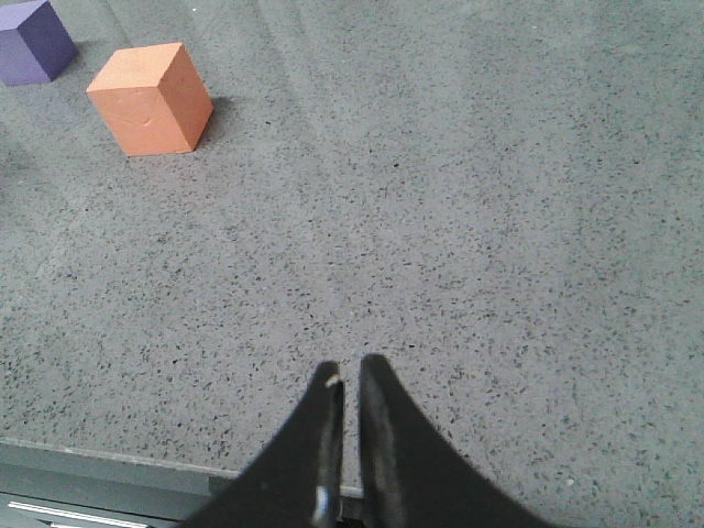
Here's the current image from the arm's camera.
**Question:** The point at 253,33 vs the point at 470,153: how much deeper into the scene is the first? (in mm)
**Answer:** roughly 186 mm

**Question:** Tell me how far into the scene the point at 90,254 sits, measured from the camera. (in mm)
**Answer:** roughly 378 mm

**Question:** What distance separates the point at 432,304 from the camera? (in mm)
**Answer:** roughly 295 mm

**Question:** What's the depth of the point at 659,191 in this frame? (in mm)
**Answer:** roughly 315 mm

**Question:** Compute the norm of the vector from the point at 253,33 to the point at 659,191. (in mm)
**Answer:** roughly 412 mm

